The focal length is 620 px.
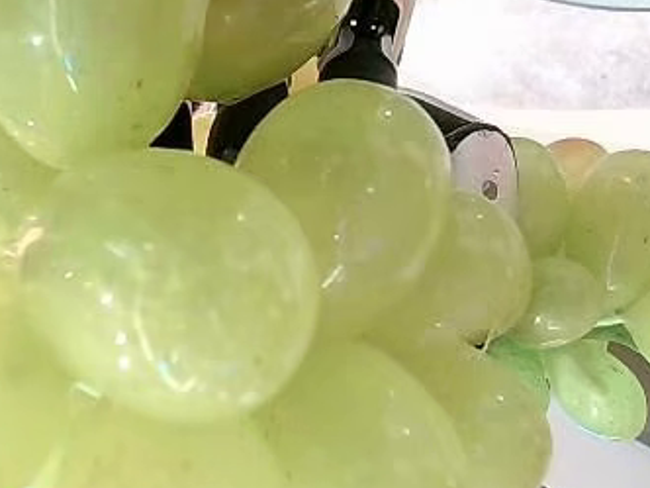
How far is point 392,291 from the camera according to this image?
0.267ft

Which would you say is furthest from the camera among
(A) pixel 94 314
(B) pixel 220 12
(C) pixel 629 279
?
(C) pixel 629 279

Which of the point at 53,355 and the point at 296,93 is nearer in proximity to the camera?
the point at 53,355

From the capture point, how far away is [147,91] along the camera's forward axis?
6.5 centimetres

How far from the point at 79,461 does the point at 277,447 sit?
0.83 inches

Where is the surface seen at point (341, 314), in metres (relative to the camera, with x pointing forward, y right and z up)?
(0.076, 0.002, -0.008)

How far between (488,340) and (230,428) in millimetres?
57

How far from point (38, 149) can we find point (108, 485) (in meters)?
0.036

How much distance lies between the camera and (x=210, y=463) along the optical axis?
0.207ft

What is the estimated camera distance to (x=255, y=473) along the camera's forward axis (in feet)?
0.215

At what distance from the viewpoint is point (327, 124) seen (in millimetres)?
77

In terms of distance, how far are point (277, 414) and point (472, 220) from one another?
44mm

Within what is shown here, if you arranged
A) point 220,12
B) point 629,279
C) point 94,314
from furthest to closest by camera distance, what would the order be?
1. point 629,279
2. point 220,12
3. point 94,314

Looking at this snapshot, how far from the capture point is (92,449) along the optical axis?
0.062 meters

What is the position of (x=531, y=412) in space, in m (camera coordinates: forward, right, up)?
(0.098, 0.028, -0.024)

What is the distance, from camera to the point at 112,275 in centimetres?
5.7

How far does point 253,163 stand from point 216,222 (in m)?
0.020

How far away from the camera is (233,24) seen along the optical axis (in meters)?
0.078

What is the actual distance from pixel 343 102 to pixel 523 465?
0.055 meters

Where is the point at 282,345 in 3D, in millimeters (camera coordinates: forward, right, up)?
(63, -4, -10)

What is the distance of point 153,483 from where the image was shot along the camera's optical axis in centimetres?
6.1

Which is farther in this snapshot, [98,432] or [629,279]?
[629,279]

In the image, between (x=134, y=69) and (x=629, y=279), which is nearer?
(x=134, y=69)
